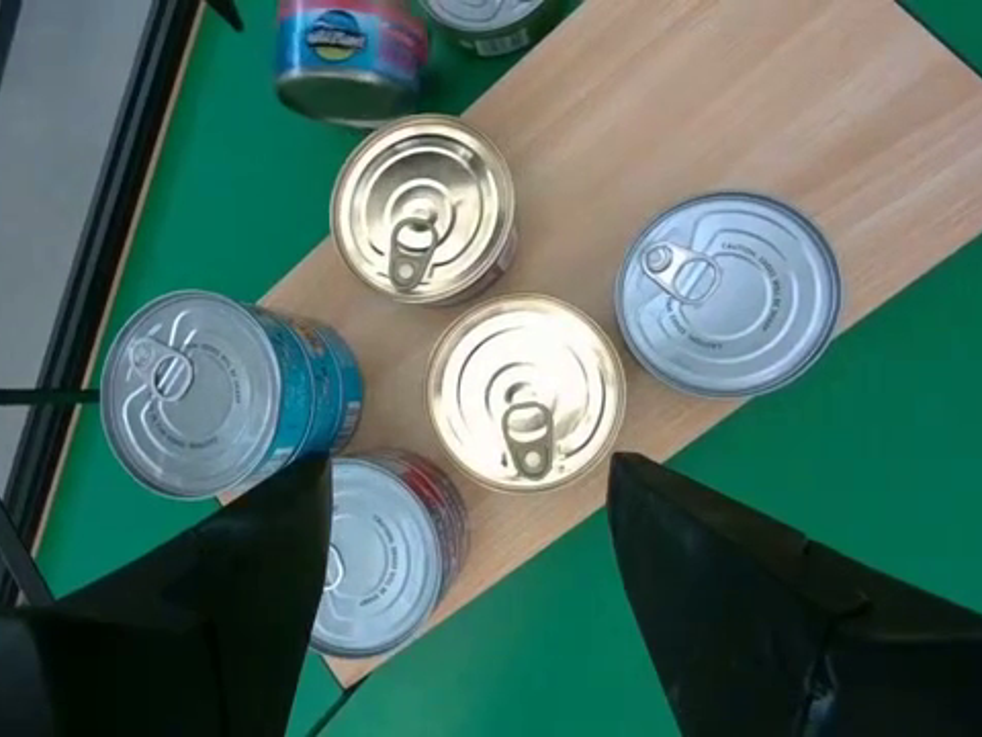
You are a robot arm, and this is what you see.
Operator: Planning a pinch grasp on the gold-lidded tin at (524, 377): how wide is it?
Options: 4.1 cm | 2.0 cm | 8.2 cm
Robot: 8.2 cm
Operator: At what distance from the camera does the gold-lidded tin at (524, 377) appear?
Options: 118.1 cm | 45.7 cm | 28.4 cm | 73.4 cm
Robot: 28.4 cm
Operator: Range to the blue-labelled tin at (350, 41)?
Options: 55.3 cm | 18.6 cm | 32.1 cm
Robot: 32.1 cm
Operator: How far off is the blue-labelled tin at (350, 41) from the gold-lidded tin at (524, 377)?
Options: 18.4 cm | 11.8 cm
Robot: 18.4 cm
